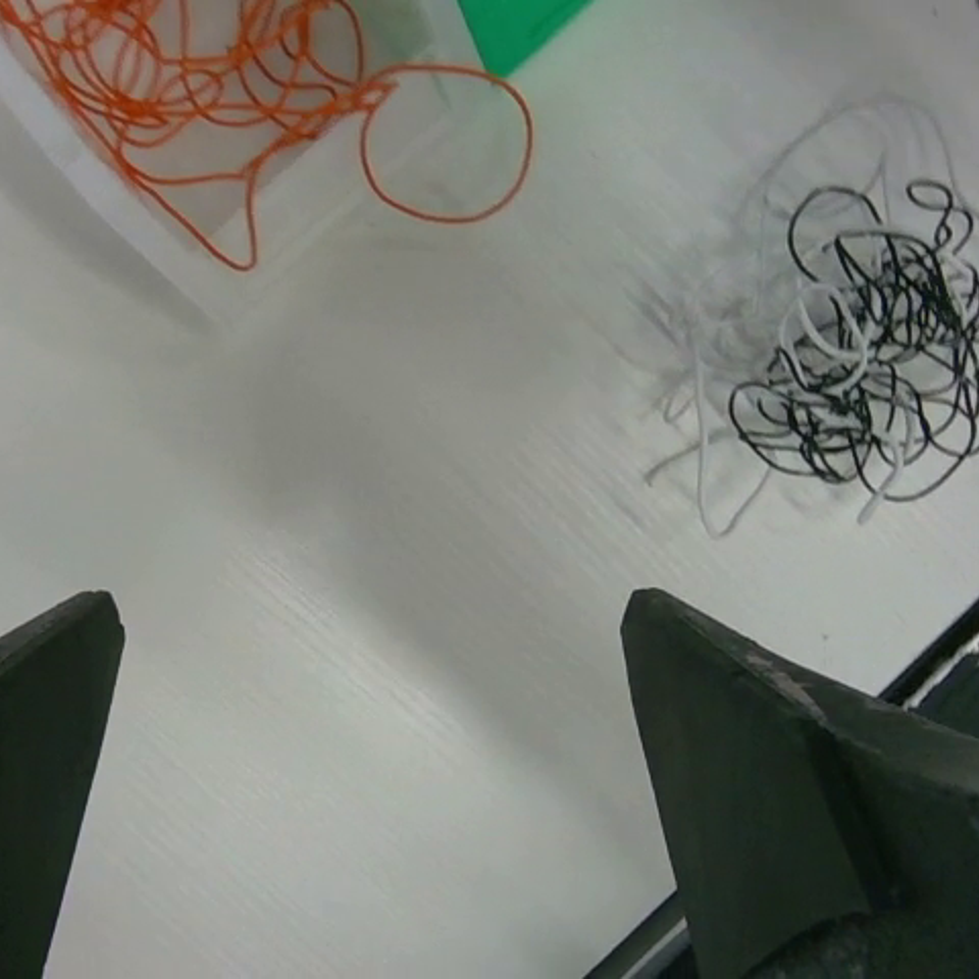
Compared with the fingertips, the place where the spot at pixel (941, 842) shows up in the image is lower.
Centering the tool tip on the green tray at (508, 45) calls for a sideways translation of 4.4 centimeters to the right.
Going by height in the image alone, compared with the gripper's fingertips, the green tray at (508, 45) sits higher.
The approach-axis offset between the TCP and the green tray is 20.7 centimeters.
